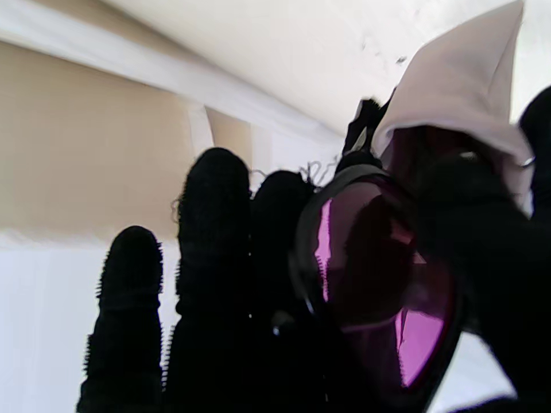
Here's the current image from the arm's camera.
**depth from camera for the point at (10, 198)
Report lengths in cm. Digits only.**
32.7

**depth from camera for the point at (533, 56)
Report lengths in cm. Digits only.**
29.3

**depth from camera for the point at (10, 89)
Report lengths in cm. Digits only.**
32.8

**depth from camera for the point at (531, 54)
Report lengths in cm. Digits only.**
29.0

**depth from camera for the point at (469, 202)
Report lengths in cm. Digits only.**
6.7

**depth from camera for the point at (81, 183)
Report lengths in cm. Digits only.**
36.9

